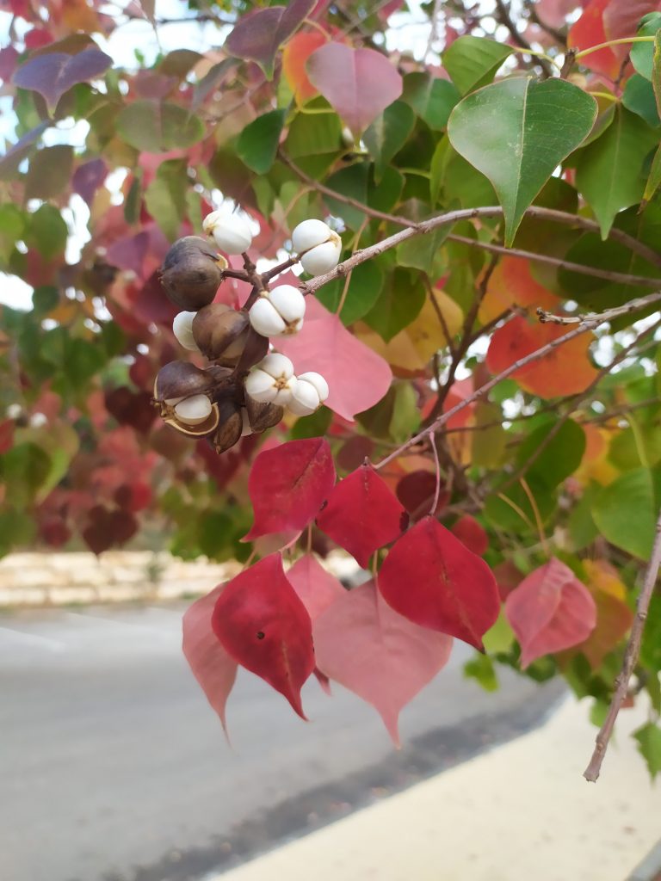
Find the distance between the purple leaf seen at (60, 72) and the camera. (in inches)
11.8 inches

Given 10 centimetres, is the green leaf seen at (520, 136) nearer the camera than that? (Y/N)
N

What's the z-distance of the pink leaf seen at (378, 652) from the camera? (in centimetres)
22.6 centimetres

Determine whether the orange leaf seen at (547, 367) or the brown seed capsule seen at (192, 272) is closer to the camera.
the brown seed capsule

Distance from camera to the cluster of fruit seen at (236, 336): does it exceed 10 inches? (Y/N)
N

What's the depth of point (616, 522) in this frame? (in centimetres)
29.5 centimetres

